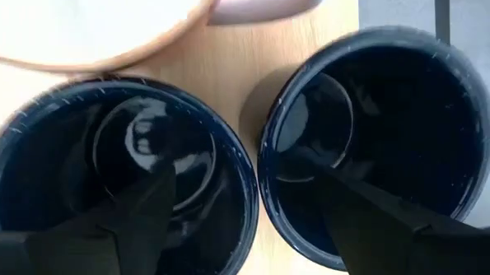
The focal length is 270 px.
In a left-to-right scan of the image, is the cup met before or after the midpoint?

before

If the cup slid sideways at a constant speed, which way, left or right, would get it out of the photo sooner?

left

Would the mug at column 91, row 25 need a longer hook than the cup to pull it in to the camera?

no

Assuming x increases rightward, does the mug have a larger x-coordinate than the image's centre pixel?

no

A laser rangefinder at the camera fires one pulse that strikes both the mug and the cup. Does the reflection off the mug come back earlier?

yes

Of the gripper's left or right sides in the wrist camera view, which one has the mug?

left

